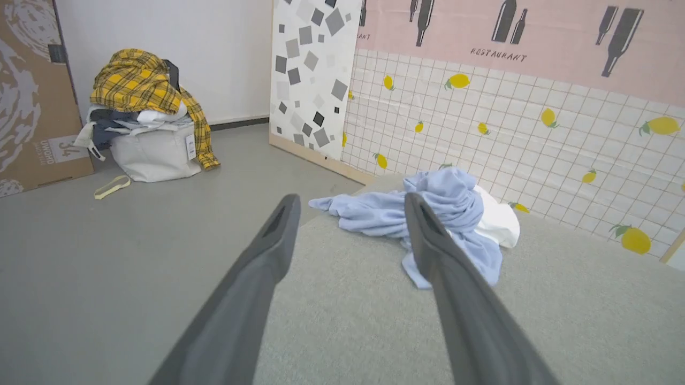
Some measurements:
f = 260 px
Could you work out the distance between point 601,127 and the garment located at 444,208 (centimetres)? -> about 78.5 centimetres
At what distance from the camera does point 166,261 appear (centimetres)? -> about 78.7 centimetres
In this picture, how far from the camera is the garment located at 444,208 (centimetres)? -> about 35.0 centimetres
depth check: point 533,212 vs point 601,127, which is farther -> point 533,212
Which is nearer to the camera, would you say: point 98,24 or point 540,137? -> point 540,137
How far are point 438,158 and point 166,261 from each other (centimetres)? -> about 103.5 centimetres
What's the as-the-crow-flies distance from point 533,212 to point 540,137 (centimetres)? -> about 27.1 centimetres
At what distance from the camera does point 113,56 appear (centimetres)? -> about 102.1 centimetres
